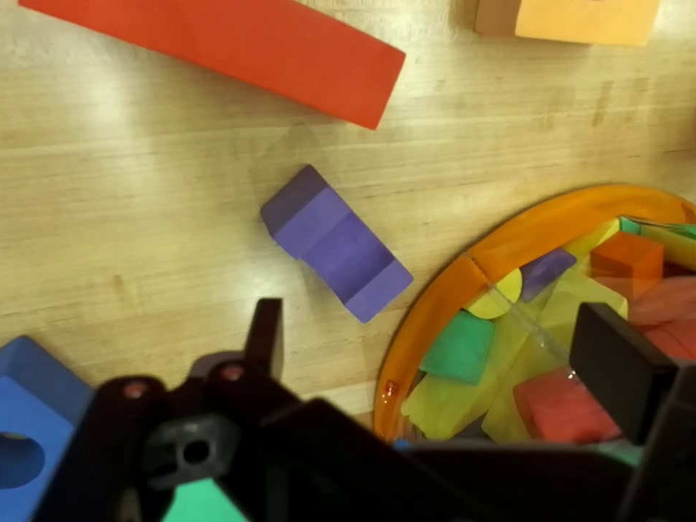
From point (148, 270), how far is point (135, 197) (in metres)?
0.04

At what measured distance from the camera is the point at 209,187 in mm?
275

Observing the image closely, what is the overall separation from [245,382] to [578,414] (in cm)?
19.3

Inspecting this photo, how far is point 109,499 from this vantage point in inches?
3.07

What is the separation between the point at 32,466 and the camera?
285 millimetres

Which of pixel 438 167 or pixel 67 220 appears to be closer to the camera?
pixel 67 220

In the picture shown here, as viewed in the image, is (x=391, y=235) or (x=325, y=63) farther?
(x=391, y=235)

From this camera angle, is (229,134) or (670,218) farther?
(670,218)

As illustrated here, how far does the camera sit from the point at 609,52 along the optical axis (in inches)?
12.25

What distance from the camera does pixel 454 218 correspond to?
0.33 meters

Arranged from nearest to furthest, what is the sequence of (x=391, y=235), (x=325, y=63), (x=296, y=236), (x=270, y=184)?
(x=325, y=63), (x=296, y=236), (x=270, y=184), (x=391, y=235)

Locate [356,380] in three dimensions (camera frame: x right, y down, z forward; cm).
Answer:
(0.6, 8.1, 35.9)

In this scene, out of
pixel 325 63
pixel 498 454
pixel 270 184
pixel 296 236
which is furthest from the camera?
pixel 270 184

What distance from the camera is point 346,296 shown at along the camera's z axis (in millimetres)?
284

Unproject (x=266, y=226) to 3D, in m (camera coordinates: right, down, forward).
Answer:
(-0.041, -0.017, 0.267)

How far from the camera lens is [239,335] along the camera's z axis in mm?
319

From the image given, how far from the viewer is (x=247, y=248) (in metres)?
0.30

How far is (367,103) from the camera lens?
236 millimetres

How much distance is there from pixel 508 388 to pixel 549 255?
0.09 m

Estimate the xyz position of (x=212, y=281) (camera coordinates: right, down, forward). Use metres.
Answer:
(-0.077, 0.012, 0.299)

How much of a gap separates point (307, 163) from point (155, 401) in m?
0.20

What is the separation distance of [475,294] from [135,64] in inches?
8.57

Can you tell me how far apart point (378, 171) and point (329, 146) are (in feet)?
0.11
